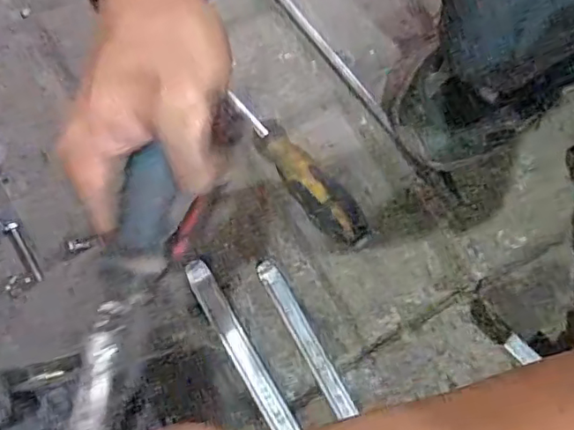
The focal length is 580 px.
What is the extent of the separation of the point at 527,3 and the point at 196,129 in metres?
0.277

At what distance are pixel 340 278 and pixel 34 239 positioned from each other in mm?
273

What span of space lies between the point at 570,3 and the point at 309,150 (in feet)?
0.751

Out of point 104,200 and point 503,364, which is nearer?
point 104,200

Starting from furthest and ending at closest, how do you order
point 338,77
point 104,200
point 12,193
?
point 338,77
point 12,193
point 104,200

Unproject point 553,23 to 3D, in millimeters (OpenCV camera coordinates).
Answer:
(177, -128, 407)

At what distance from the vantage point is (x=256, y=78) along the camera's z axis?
0.542m

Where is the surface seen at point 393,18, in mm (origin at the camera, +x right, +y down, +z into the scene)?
(102, -190, 575)

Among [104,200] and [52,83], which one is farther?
[52,83]

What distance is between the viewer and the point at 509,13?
15.92 inches

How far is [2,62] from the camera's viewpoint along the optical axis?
522 millimetres

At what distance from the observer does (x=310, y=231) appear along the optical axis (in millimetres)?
522

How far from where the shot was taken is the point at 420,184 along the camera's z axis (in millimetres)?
537

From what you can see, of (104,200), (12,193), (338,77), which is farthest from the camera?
(338,77)

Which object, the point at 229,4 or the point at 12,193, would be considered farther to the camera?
the point at 229,4

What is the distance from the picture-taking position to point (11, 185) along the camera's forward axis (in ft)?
1.627

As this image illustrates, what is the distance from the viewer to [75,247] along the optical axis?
496 millimetres

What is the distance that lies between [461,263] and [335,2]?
10.88 inches

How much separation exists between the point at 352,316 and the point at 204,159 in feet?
1.030

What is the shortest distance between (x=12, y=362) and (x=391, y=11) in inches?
18.62

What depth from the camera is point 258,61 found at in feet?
1.792

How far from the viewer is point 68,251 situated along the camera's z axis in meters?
0.495

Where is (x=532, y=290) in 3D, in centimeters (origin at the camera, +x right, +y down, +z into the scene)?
(21.1, 6.6, 51.9)
